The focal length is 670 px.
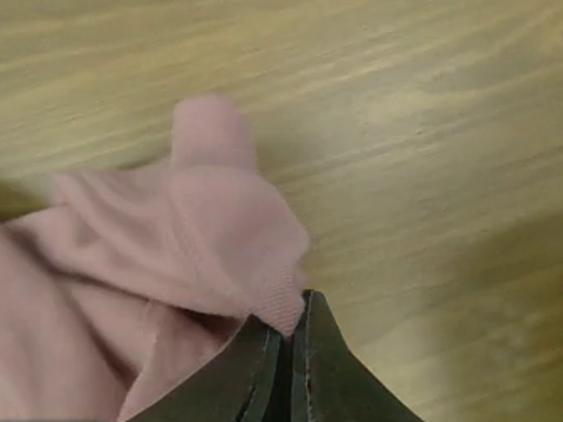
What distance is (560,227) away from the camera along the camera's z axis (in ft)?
0.799

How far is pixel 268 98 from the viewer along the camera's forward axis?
23.9 centimetres

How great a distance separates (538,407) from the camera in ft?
0.811

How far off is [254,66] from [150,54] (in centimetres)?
3.7

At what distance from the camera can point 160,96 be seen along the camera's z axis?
23.8 cm

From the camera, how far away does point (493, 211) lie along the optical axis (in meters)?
0.243

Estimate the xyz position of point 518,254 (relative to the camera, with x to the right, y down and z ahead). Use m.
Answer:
(0.089, 0.016, 0.244)

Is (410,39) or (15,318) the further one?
(410,39)

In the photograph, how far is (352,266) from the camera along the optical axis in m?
0.243

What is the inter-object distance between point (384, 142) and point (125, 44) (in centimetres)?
9.8

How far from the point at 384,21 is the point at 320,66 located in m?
0.028

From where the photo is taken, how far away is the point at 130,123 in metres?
0.238

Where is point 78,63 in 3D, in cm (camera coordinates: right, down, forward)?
(-7.1, -5.2, 23.7)

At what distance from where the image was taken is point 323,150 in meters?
0.240

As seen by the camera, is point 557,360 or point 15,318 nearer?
point 15,318

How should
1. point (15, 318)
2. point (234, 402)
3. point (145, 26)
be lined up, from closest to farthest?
point (234, 402), point (15, 318), point (145, 26)

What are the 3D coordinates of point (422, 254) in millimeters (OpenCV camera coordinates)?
(52, 16, 243)

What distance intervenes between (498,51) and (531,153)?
1.56 inches

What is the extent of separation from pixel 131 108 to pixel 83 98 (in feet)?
0.056

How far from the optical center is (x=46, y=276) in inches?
8.66

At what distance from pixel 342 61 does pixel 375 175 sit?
0.140 feet

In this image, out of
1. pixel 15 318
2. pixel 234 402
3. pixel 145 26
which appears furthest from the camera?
pixel 145 26

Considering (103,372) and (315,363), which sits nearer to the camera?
(315,363)
